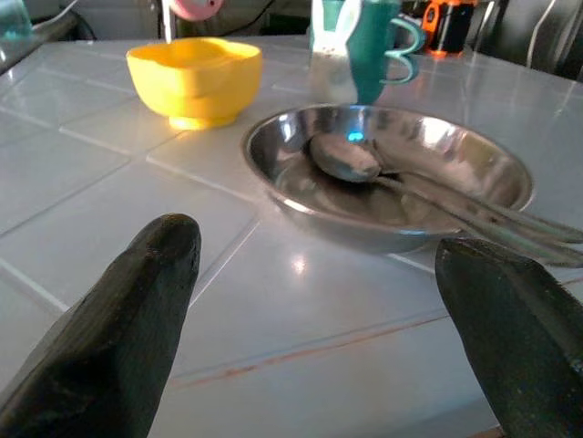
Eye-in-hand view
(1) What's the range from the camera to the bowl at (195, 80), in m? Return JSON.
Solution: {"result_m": 0.25}
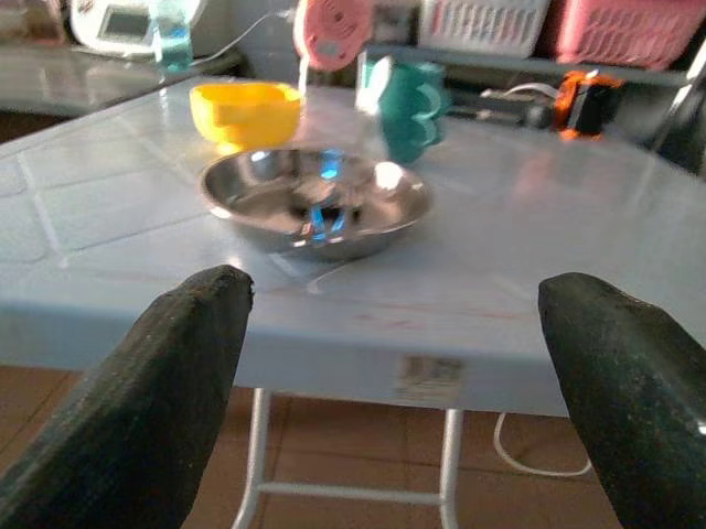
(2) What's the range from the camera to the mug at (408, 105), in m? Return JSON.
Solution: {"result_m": 0.42}
